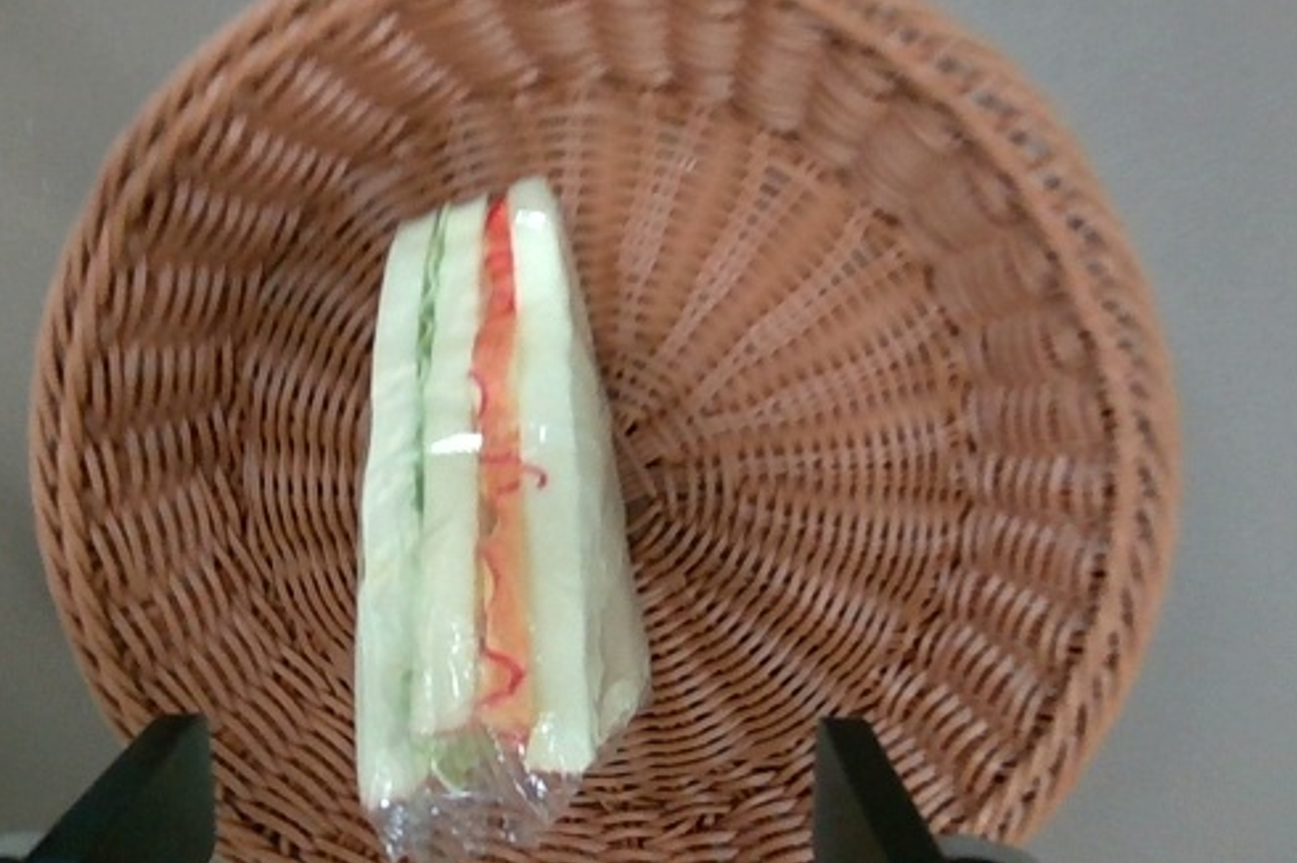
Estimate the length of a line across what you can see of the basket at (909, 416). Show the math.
True size ≈ 28.8 cm
Edge pixels: (123, 734), (1079, 155)
Apparent size = √((1079 - 123)² + (734 - 155)²) = 1118 px
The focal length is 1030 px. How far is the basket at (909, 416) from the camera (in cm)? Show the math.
Distance = focal length · true size / apparent size = 1030 · 28.8 / 1118 = 26.5 cm
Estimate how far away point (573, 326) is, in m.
0.242
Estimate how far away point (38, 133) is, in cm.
30.7
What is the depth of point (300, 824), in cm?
30.0
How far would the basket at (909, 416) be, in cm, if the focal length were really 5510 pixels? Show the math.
Distance = focal length · true size / apparent size = 5510 · 28.8 / 1118 = 141.9 cm
